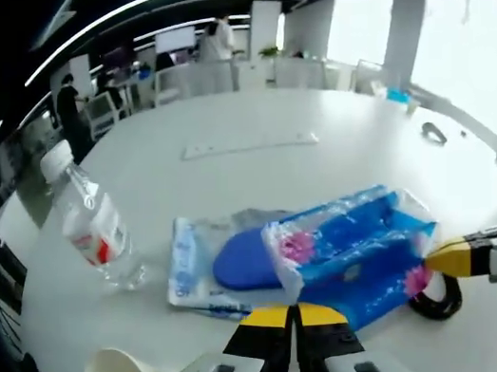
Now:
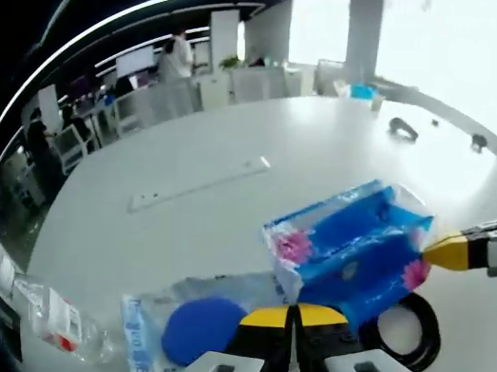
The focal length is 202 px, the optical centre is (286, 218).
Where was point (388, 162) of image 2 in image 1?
[418, 156]
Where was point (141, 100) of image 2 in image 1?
[182, 75]
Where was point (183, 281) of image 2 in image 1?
[245, 211]
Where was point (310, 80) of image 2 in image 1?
[347, 79]
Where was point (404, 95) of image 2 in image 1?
[437, 105]
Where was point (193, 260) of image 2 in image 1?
[250, 200]
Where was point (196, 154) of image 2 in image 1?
[248, 123]
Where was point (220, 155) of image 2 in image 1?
[272, 126]
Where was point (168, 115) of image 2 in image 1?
[209, 92]
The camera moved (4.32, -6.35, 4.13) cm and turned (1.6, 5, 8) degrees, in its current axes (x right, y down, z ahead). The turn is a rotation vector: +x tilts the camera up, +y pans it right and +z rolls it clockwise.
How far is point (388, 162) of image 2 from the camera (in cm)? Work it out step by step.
Match in image 1: (418, 156)
Lens distortion: too large to triangulate
Depth ≈ 44.3 cm
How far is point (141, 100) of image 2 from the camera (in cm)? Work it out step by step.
Match in image 1: (182, 75)
Lens distortion: too large to triangulate
Depth ≈ 88.2 cm
